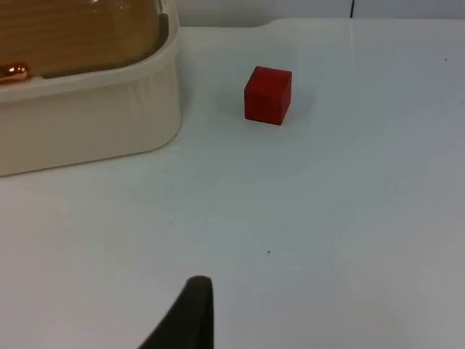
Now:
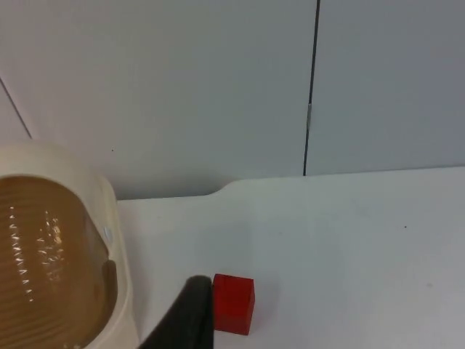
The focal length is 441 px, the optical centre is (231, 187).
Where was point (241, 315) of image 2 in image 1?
[277, 95]
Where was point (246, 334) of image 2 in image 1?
[279, 124]
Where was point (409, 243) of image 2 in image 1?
[448, 72]
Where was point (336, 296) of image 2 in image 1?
[370, 104]
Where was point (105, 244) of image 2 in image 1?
[159, 1]
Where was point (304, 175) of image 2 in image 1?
[351, 17]
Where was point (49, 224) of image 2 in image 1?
out of view
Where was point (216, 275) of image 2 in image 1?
[256, 67]
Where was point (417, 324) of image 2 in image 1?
[446, 127]
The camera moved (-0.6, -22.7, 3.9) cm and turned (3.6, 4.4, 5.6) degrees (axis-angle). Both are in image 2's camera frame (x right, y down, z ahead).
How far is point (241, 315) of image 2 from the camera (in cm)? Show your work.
Same point in image 1: (277, 95)
Lens distortion: small
Corrected for the turn = (277, 95) rotated by (-3.6, -4.4, -5.6) degrees = (235, 122)
Parallax in y = 122 - 315 = -193 px
Pixels from centre = 122 - 187 = -65 px
Depth = (focal length * move down - pixels from centre * move ahead) / parallax = (441 * (-22.7) - (-65) * 3.9) / (-193) = (-10010.7 - (-253.5)) / (-193) = -9757.2 / (-193) = 50.6 cm
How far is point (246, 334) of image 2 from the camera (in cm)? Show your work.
Same point in image 1: (279, 124)
Lens distortion: small
Corrected for the turn = (279, 124) rotated by (-3.6, -4.4, -5.6) degrees = (240, 150)
Parallax in y = 150 - 334 = -184 px
Pixels from centre = 150 - 187 = -37 px
Depth = (focal length * move down - pixels from centre * move ahead) / parallax = (441 * (-22.7) - (-37) * 3.9) / (-184) = (-10010.7 - (-144.3)) / (-184) = -9866.4 / (-184) = 53.6 cm
